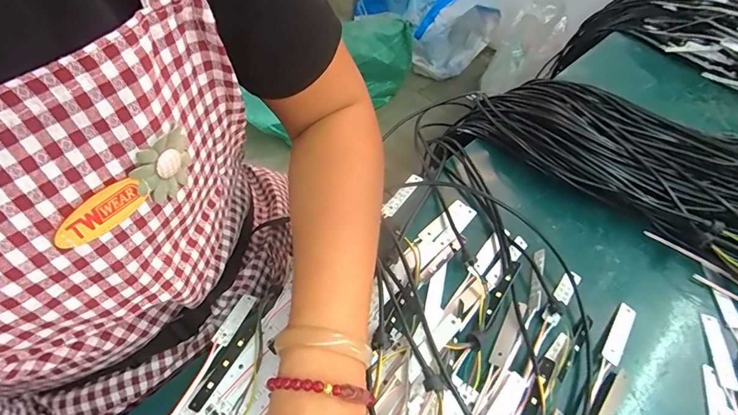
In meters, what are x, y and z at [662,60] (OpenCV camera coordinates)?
(0.406, -0.205, 0.576)

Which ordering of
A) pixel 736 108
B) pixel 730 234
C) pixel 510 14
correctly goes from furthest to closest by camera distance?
1. pixel 510 14
2. pixel 736 108
3. pixel 730 234

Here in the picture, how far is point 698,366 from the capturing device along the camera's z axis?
32.7 centimetres

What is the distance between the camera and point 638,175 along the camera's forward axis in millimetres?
395

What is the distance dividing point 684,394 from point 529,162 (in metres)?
0.221

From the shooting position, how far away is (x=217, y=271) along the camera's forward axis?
306 millimetres

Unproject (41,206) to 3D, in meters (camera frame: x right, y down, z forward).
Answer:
(-0.138, -0.001, 0.165)

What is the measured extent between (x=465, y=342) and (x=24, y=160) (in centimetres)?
28.1

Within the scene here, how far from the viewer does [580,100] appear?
0.454 meters

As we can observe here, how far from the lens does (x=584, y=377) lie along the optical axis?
0.307 m

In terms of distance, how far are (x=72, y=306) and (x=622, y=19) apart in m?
0.753

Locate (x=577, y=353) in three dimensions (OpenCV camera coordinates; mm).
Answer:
(157, 110, 319)

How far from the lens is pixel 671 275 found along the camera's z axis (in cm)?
37.2

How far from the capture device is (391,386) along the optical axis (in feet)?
0.937

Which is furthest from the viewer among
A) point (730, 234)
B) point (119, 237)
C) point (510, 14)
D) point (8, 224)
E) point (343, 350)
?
point (510, 14)

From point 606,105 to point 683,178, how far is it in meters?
0.106

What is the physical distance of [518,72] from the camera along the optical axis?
133.3 centimetres

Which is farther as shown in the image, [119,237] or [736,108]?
[736,108]

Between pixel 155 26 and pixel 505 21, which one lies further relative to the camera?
pixel 505 21

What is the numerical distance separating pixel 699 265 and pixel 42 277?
0.481 meters

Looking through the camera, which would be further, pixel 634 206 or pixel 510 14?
pixel 510 14

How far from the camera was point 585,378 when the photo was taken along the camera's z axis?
306 millimetres

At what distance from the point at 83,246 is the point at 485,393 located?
10.51 inches
